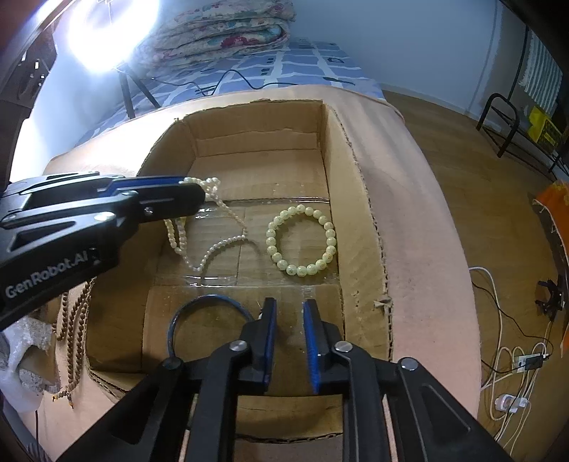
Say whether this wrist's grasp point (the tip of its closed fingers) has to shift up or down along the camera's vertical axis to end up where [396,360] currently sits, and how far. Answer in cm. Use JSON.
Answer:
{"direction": "down", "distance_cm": 4.8}

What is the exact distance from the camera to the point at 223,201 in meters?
0.200

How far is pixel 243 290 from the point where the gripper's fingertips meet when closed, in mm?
43

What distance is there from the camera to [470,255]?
1.673ft

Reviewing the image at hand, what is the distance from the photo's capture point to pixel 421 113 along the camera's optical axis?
0.964m

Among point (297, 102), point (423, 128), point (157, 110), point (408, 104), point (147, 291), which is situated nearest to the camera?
point (147, 291)

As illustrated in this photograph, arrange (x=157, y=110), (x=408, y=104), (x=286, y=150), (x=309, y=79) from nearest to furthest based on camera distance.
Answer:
(x=286, y=150), (x=157, y=110), (x=309, y=79), (x=408, y=104)

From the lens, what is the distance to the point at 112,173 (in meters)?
0.261

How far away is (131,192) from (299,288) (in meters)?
0.122

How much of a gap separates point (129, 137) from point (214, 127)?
270 mm

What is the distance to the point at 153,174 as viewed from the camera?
0.547ft

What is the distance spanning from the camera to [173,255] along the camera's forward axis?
17.5 cm

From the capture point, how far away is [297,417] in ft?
0.353

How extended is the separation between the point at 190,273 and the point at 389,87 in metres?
1.668

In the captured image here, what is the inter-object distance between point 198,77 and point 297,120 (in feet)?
2.005

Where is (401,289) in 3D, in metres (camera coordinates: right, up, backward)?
(0.094, -0.034, -0.160)

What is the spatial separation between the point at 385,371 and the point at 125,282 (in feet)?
0.559

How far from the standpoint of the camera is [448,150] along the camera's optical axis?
0.783 m

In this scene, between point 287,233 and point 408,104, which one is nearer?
point 287,233

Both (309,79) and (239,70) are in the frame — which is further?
(239,70)

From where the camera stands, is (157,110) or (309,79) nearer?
(157,110)

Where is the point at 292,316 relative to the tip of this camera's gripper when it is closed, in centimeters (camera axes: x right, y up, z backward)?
(0.3, -1.1, -1.6)

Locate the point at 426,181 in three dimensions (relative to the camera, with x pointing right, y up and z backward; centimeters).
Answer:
(17.5, 8.3, -22.5)

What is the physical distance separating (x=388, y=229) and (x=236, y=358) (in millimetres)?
172

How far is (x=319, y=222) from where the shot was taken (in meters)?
0.182

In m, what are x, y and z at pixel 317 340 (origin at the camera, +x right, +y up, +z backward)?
(0.013, -0.038, -0.083)

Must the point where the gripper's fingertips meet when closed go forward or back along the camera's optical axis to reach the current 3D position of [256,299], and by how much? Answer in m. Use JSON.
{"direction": "forward", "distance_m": 0.024}
